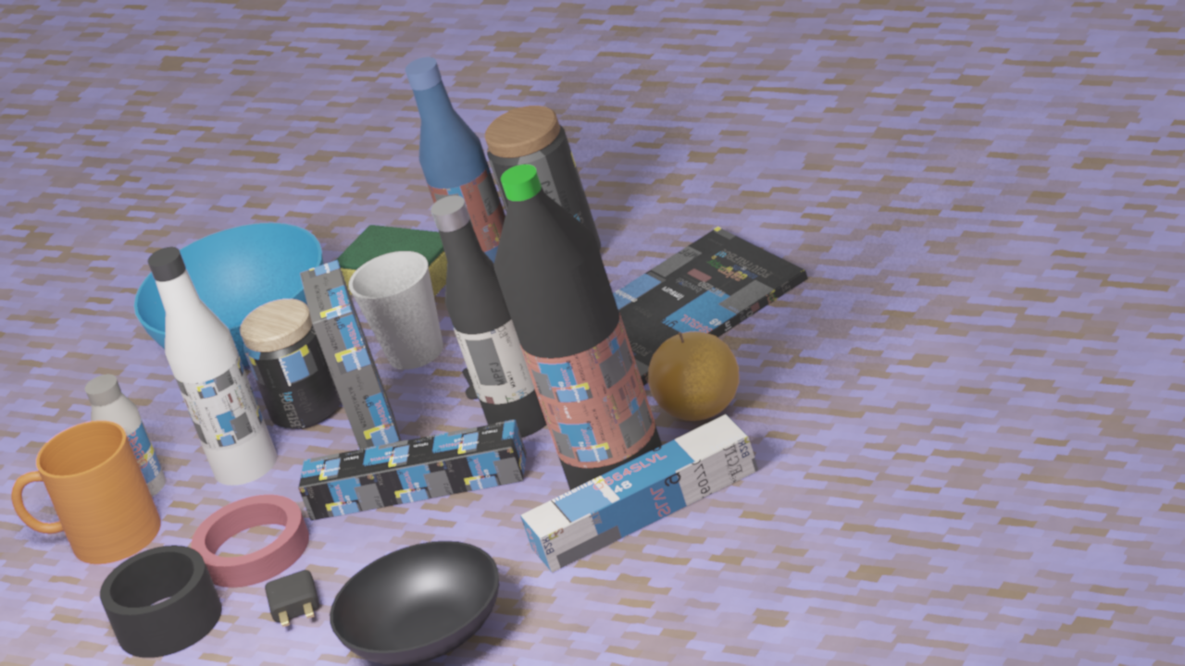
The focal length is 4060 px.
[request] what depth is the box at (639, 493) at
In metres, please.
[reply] 3.41 meters
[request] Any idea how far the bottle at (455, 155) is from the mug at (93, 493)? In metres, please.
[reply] 0.47 meters
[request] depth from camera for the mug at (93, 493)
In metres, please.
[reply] 3.56 meters
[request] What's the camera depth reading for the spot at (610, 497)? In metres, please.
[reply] 3.41 meters
